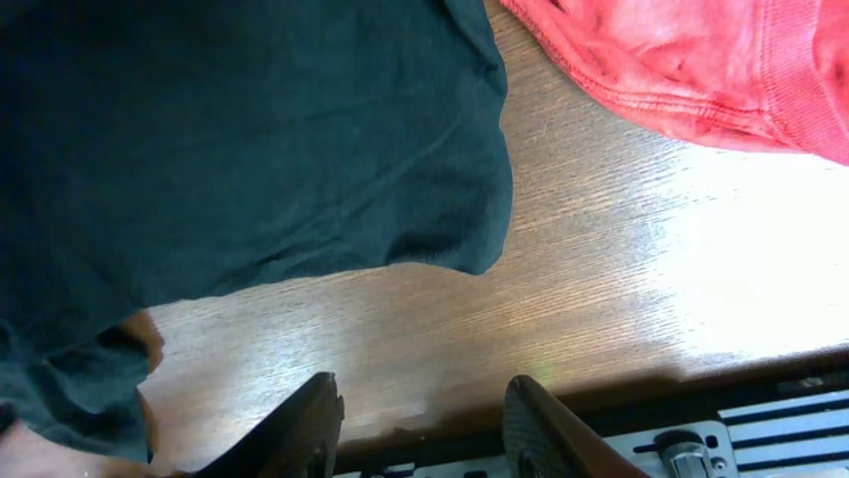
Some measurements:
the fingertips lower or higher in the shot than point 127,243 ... lower
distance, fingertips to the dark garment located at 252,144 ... 20.1cm
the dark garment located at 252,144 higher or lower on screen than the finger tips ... higher
